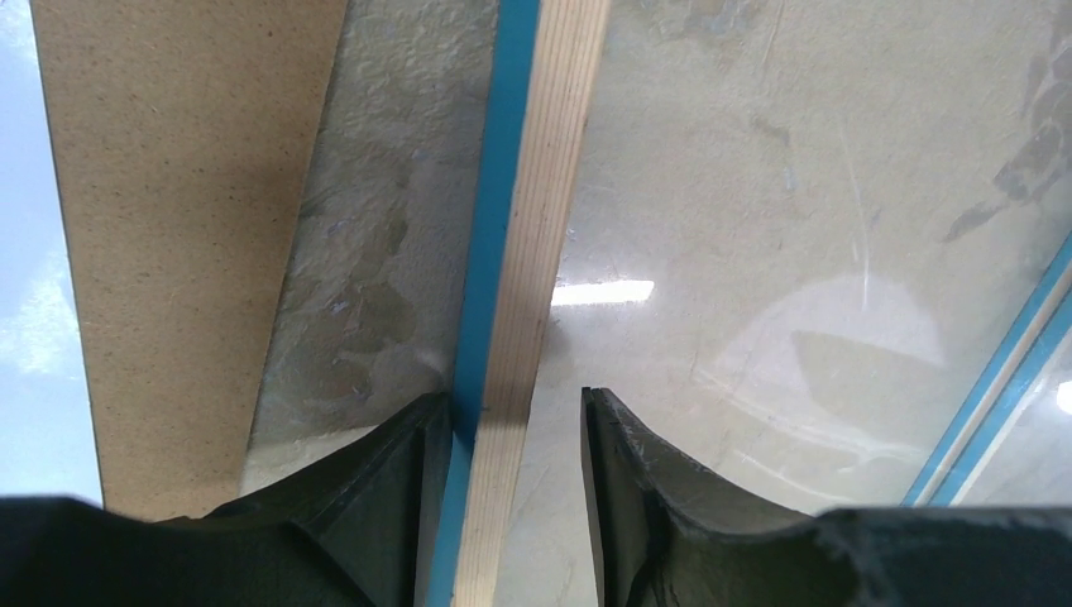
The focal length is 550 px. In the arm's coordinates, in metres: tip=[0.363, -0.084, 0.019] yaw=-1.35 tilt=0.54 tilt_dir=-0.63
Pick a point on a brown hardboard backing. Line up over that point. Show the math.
Brown hardboard backing: at (187, 81)
Where the gripper would land: (515, 400)
Error right in the picture ≈ -0.058 m
Error up in the picture ≈ 0.082 m
Picture right, in the arm's axes = (cos(yaw), sin(yaw)) = (cos(-1.35), sin(-1.35)) = (0.219, -0.976)
Picture up, in the arm's axes = (-sin(yaw), cos(yaw)) = (0.976, 0.219)
Move = error right · picture right + error up · picture up = -0.058 · (0.219, -0.976) + 0.082 · (0.976, 0.219) = (0.067, 0.075) m
Goal = tip + move = (0.363, -0.084) + (0.067, 0.075) = (0.430, -0.009) m
Length of the move = √(0.067² + 0.075²) = 0.101 m
Lined up before moving (within 0.02 m)? 0.101 ≥ 0.02, so no
